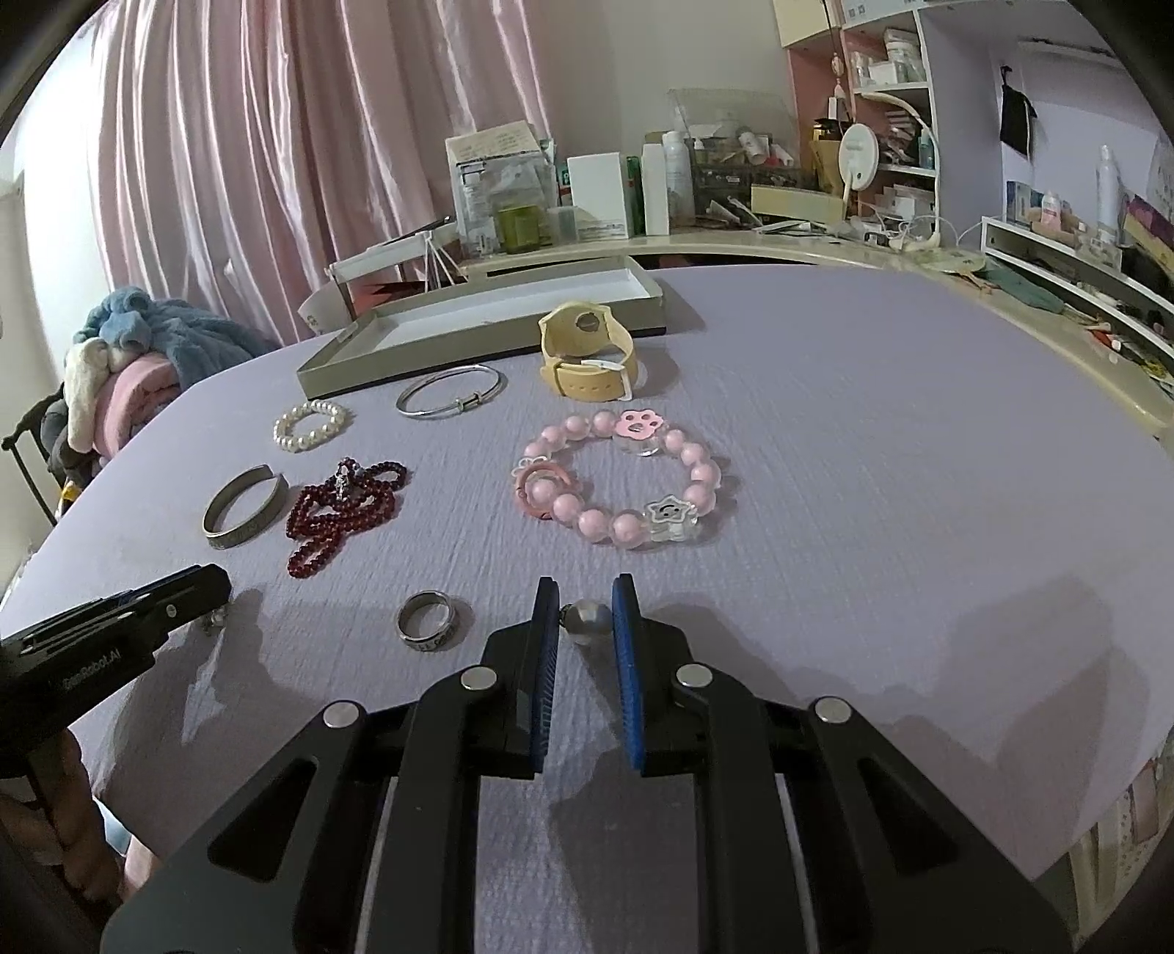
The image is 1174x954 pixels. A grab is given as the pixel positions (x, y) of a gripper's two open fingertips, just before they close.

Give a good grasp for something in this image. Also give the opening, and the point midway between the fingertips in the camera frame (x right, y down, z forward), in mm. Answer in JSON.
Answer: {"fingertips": [[508, 487], [722, 462]], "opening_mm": 90, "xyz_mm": [12, -1, 185]}

